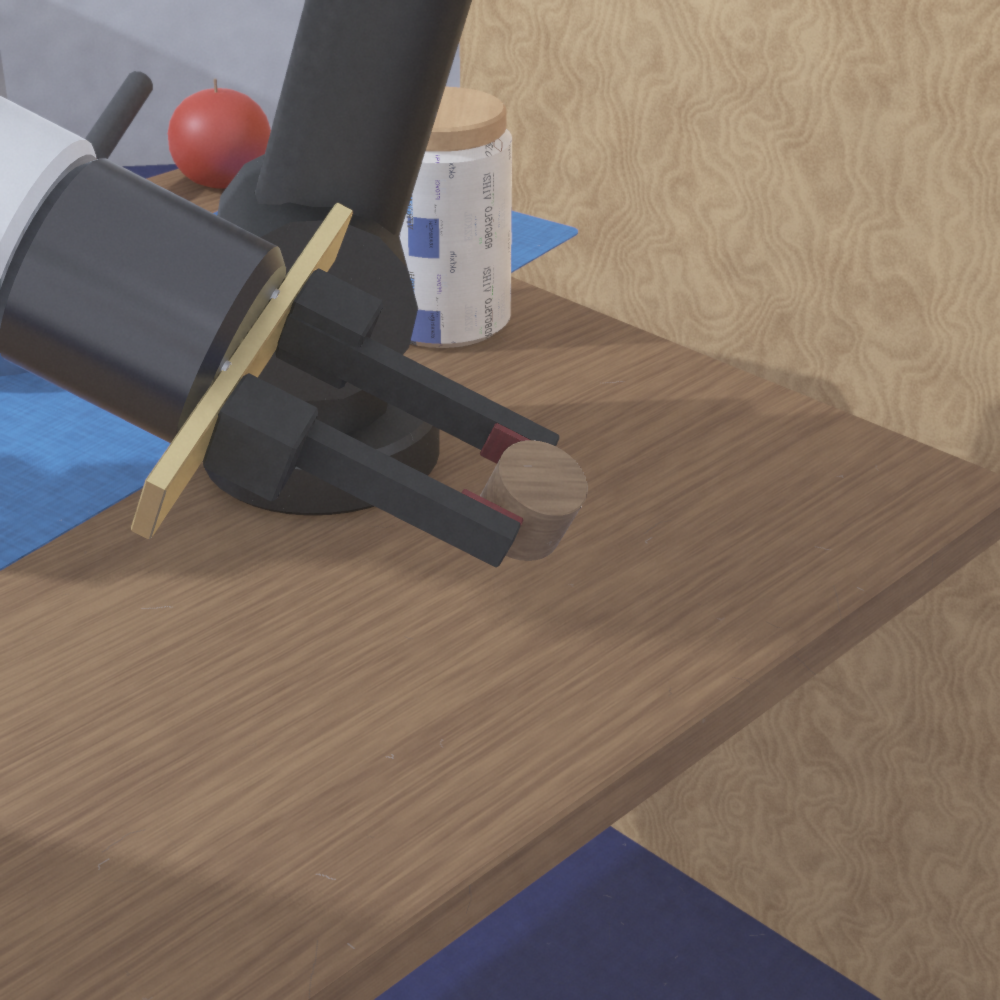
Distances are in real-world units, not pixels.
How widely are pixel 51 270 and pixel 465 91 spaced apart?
658 mm

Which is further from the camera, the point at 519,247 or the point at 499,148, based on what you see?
the point at 519,247

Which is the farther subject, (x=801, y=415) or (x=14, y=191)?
(x=801, y=415)

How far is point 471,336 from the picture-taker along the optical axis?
1.083 meters

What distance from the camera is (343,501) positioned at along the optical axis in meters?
0.909

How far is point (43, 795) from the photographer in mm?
725

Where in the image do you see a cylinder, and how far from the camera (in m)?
[537,495], 0.474 m

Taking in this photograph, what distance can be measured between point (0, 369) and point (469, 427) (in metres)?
0.628

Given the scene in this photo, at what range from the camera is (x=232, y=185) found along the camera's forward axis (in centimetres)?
92.7

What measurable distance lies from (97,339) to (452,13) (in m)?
0.423

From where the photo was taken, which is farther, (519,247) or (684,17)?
(684,17)

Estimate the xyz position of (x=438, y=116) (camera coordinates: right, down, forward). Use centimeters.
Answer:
(-3.7, -23.2, 103.0)

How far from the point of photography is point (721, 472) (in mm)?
959

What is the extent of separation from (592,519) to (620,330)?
0.770ft

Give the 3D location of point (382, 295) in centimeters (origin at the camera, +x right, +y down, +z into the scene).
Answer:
(-5.9, -10.4, 86.3)

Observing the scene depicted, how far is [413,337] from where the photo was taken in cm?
108.2

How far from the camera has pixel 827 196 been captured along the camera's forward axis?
132.8 centimetres

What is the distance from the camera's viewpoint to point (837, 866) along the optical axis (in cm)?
160.8
